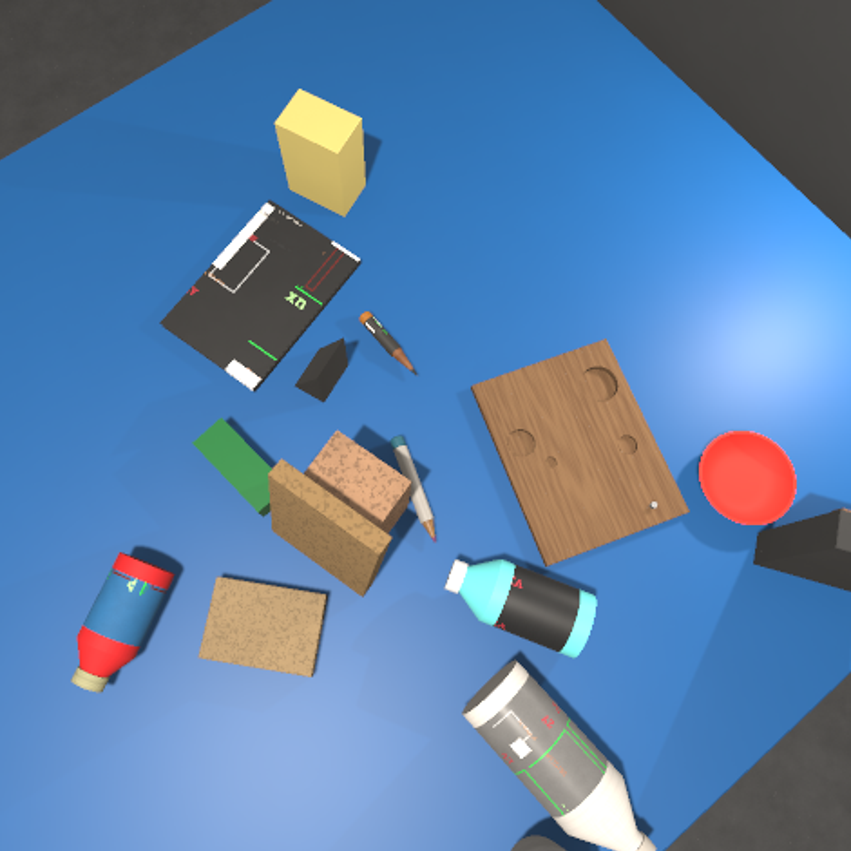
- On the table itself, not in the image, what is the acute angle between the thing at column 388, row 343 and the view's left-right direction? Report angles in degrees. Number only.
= 50
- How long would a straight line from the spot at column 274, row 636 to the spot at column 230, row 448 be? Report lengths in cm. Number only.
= 19
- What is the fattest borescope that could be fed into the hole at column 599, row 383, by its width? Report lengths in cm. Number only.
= 4
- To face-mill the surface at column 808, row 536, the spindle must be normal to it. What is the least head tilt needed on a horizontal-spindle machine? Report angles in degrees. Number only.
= 0
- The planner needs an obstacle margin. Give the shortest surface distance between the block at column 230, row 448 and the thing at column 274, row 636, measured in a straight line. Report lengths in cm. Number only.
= 7
